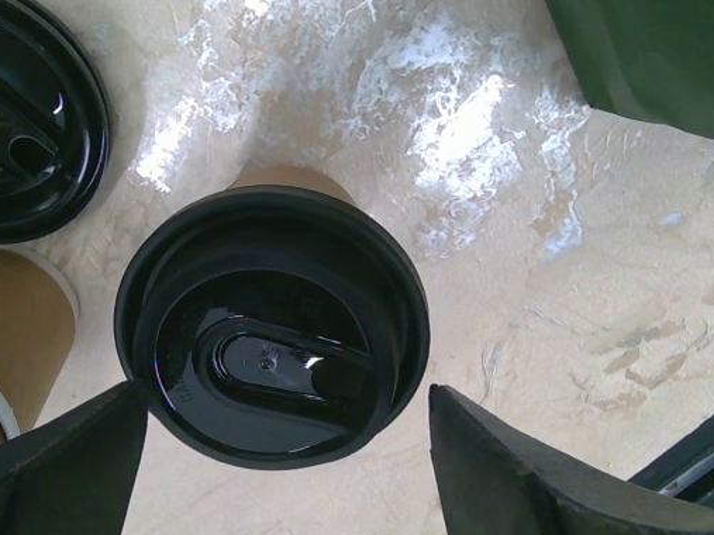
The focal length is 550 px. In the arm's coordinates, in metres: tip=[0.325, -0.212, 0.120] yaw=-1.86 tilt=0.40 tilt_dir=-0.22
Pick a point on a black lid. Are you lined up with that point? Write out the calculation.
Black lid: pixel (273, 321)
Where the gripper would land: (285, 387)
Error right in the picture ~ -0.002 m
Error up in the picture ~ 0.024 m
Picture right, in the arm's axes = (cos(yaw), sin(yaw)) = (cos(-1.86), sin(-1.86)) = (-0.285, -0.958)
Picture up, in the arm's axes = (-sin(yaw), cos(yaw)) = (0.958, -0.285)
Move = error right * picture right + error up * picture up = -0.002 * (-0.285, -0.958) + 0.024 * (0.958, -0.285) = (0.024, -0.005) m
Target = tip + move = (0.325, -0.212) + (0.024, -0.005) = (0.349, -0.217) m
Length of the move = sqrt(0.024**2 + (-0.005)**2) = 0.025 m
Lined up (within 0.02 m)? 0.025 >= 0.02, so no
